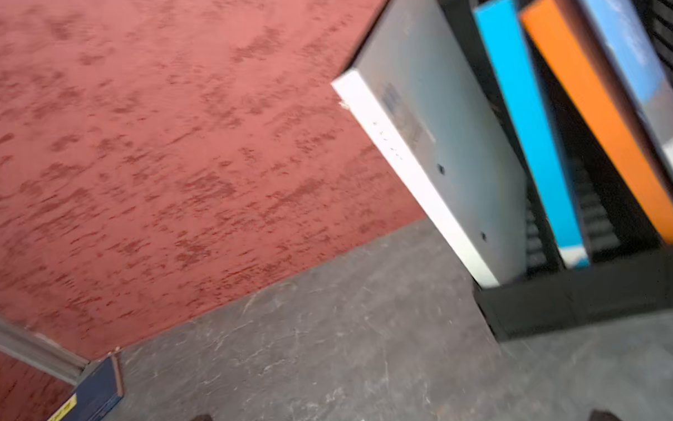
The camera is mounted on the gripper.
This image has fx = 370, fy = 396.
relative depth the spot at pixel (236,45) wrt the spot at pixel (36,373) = -0.382m
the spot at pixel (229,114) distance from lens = 0.546m
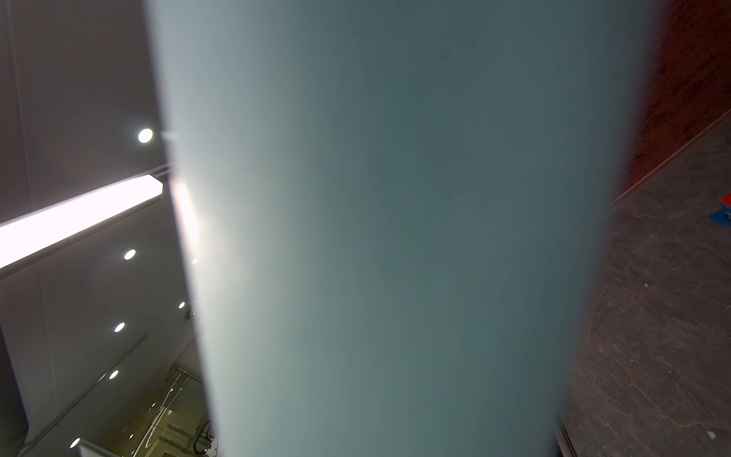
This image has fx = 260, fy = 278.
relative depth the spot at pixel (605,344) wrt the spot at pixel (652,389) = 0.072m
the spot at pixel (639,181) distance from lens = 0.539m
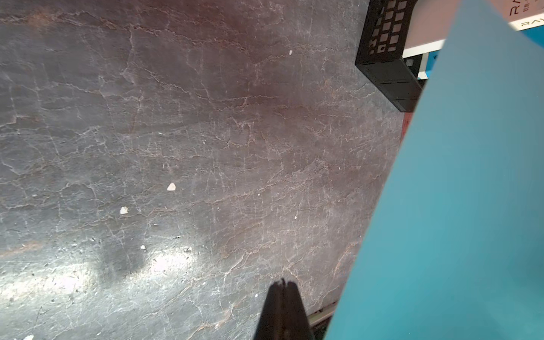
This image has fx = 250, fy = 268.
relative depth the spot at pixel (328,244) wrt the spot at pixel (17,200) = 0.307m
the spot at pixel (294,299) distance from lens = 0.085m
